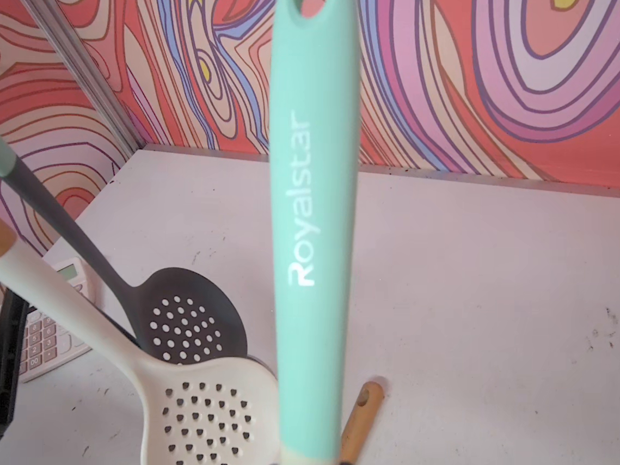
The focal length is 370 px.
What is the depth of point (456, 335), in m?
0.39
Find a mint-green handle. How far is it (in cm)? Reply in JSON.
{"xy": [313, 86], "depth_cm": 6.2}
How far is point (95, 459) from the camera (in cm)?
40.5
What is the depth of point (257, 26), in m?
0.51
